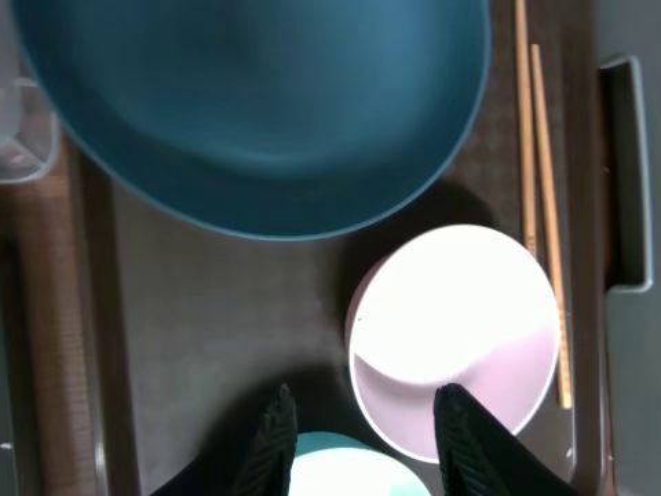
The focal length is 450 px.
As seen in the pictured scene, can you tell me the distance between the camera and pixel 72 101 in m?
0.184

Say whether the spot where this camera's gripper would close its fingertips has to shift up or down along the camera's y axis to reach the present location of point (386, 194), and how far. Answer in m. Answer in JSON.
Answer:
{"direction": "up", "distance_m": 0.060}

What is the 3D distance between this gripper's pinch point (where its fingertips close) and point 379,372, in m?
0.153

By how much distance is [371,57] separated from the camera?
0.253m

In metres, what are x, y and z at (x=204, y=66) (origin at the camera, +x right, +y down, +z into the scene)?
(-0.064, -0.092, 0.232)

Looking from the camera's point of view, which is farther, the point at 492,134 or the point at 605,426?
the point at 605,426

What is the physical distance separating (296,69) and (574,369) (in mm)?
265

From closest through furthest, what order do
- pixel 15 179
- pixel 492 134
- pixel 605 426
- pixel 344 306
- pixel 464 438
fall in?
pixel 464 438 < pixel 15 179 < pixel 344 306 < pixel 492 134 < pixel 605 426

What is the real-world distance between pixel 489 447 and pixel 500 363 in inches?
8.43

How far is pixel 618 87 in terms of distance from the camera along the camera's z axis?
284mm

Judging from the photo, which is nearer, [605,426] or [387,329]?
[387,329]

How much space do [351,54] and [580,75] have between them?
161 millimetres

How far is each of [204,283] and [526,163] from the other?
209mm

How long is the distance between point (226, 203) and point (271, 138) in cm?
5.2

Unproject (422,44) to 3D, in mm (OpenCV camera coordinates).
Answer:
(51, -112, 243)

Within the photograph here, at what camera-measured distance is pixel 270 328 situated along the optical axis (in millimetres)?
245

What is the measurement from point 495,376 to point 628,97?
0.201 meters

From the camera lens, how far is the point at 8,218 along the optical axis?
0.699 ft

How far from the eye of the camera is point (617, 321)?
0.296 metres

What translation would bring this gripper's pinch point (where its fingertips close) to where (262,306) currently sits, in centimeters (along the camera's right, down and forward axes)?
(-4.2, -0.2, 14.8)

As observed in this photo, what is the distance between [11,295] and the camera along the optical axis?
21.4 centimetres

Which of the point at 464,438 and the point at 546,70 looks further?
the point at 546,70

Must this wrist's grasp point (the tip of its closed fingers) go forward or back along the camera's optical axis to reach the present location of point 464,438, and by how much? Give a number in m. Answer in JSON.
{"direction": "back", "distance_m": 0.027}

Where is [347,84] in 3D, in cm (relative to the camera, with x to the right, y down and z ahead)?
(1.0, -9.1, 25.0)

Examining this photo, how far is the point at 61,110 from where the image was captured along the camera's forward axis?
0.173 meters

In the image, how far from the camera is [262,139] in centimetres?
23.9

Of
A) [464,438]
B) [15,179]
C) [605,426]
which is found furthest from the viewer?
[605,426]
